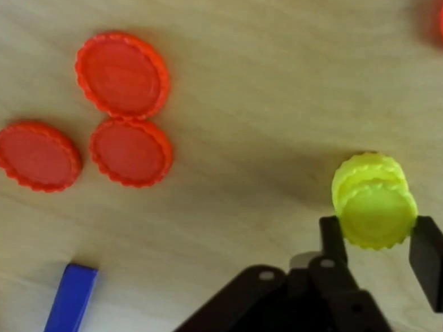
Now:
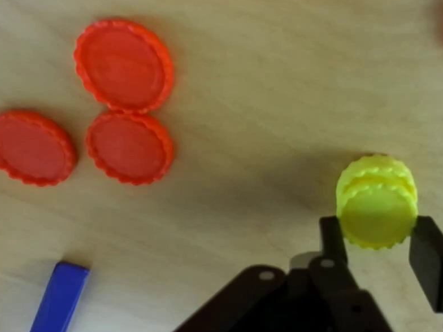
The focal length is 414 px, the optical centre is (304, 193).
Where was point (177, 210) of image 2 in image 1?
[179, 210]
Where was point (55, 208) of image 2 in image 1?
[63, 213]
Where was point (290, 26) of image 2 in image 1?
[276, 31]
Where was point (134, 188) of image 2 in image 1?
[136, 190]
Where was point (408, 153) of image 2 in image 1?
[395, 147]
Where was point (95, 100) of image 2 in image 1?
[96, 109]
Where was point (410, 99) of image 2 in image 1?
[394, 95]
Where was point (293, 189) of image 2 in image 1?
[288, 185]
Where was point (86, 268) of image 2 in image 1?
[95, 269]
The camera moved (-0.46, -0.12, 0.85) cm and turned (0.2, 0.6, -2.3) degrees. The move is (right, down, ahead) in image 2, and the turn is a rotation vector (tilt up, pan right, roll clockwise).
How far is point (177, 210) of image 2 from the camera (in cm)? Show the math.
In image 1: (179, 210)
Lens distortion: small
Corrected for the turn = (179, 210) rotated by (-0.2, -0.6, 2.3) degrees = (174, 206)
Parallax in y = 206 - 210 = -4 px, too small to triangulate
Depth ≈ 18.6 cm
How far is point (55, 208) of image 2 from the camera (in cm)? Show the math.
In image 1: (63, 213)
Lens distortion: small
Corrected for the turn = (63, 213) rotated by (-0.2, -0.6, 2.3) degrees = (56, 205)
Parallax in y = 205 - 208 = -3 px, too small to triangulate
Depth ≈ 18.6 cm
